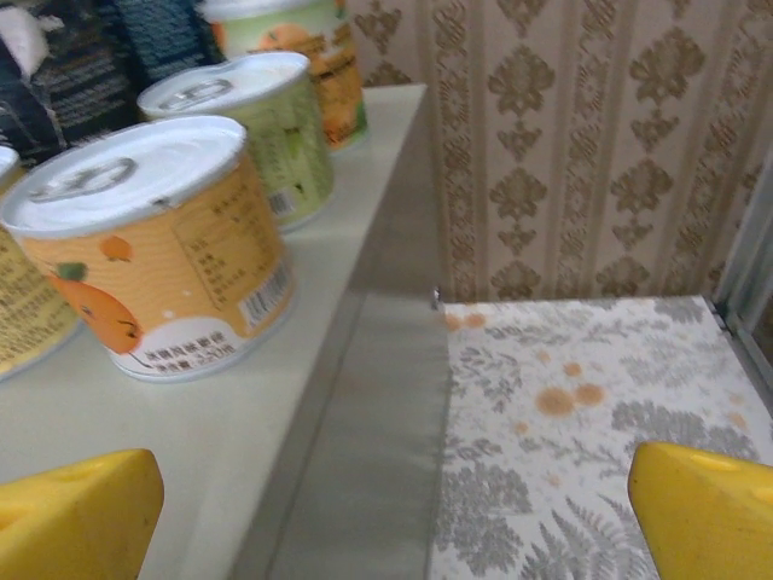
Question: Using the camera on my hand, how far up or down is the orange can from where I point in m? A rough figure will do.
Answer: Looks like 0.03 m up.

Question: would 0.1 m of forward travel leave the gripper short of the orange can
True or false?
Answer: false

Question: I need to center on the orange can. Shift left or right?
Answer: left

